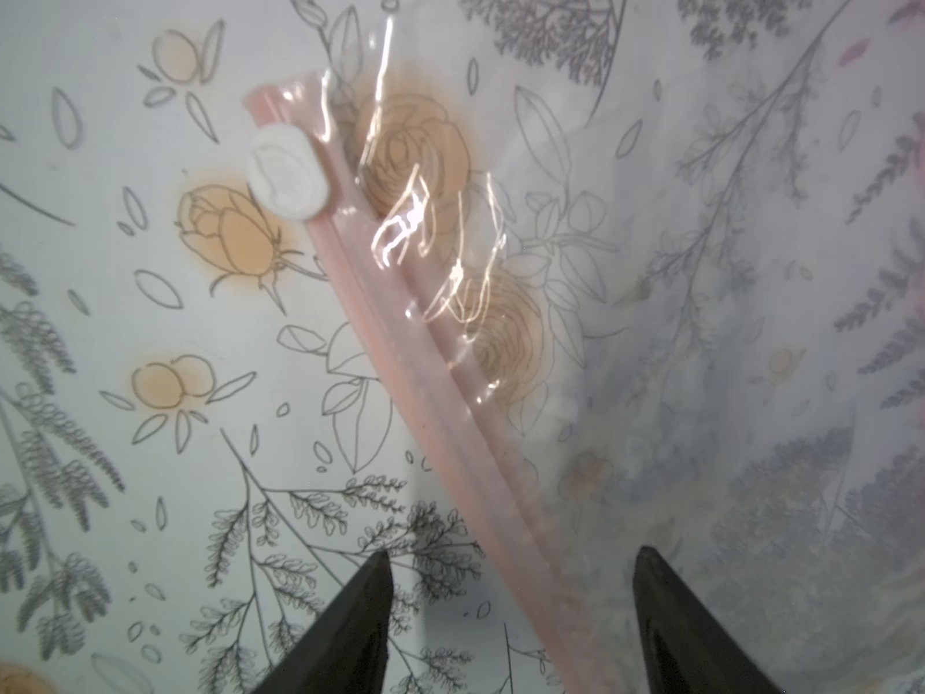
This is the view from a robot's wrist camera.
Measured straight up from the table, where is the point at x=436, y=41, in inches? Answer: 0.0
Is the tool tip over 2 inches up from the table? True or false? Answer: False
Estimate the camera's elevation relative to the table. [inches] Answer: 3.8
